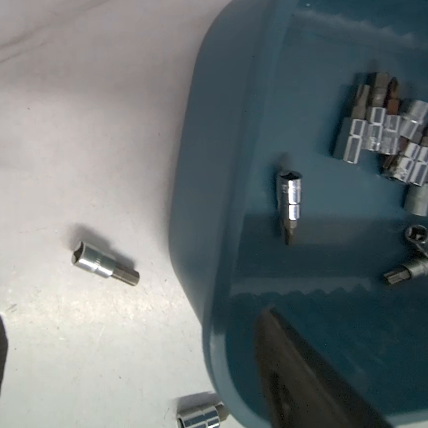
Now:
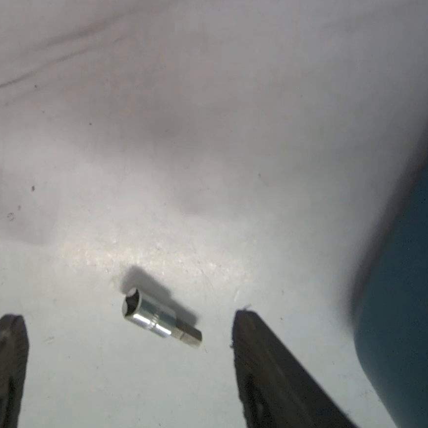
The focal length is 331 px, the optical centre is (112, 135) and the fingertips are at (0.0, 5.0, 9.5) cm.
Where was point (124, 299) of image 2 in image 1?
[72, 253]
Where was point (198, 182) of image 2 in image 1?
[115, 145]
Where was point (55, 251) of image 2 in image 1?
[10, 220]
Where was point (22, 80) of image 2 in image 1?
out of view
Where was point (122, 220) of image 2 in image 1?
[62, 185]
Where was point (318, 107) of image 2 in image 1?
[187, 80]
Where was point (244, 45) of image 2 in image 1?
[130, 42]
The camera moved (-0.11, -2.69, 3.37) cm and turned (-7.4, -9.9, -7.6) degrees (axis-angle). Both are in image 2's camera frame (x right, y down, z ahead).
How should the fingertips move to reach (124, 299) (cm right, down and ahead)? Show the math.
In image 1: (72, 253)
Lens distortion: small
Without the rotation = (72, 253) rotated by (7.4, 9.9, 7.6) degrees = (118, 204)
Shift in y = 204 − 299 = -95 px
Pixels from centre = 204 − 135 = 69 px
Depth = (focal length × move down − pixels from centre × move ahead) ÷ shift = (331 × (-2.69) − 69 × 3.37) ÷ (-95) = (-890.39 − 232.53) ÷ (-95) = -1122.92 ÷ (-95) = 11.8 cm
Right of the camera ≈ 0.4 cm
Down from the camera ≈ 5.5 cm
Offset = (right, down, depth) − fingertips = (0.4, 5.5, 11.8) − (0.0, 5.0, 9.5) = (0.4, 0.5, 2.3) cm
If I closed now, would that point be between the fingertips? no
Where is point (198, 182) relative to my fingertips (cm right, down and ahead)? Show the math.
In image 1: (115, 145)
Lens distortion: small
Without the rotation = (115, 145) rotated by (7.4, 9.9, 7.6) degrees = (174, 106)
Shift in y = 106 − 182 = -76 px
Pixels from centre = 106 − 135 = -29 px
Depth = (focal length × move down − pixels from centre × move ahead) ÷ shift = (331 × (-2.69) − (-29) × 3.37) ÷ (-76) = (-890.39 − (-97.73)) ÷ (-76) = -792.66 ÷ (-76) = 10.4 cm
Right of the camera = (x − centre x) × depth ÷ focal length = (198 − 112) × 10.4 ÷ 331 = 2.7 cm
Down from the camera = (y − centre y) × depth ÷ focal length = (182 − 135) × 10.4 ÷ 331 = 1.5 cm
Offset = (right, down, depth) − fingertips = (2.7, 1.5, 10.4) − (0.0, 5.0, 9.5) = (2.7, -3.5, 0.9) cm
If I closed now, would that point be between the fingertips? no
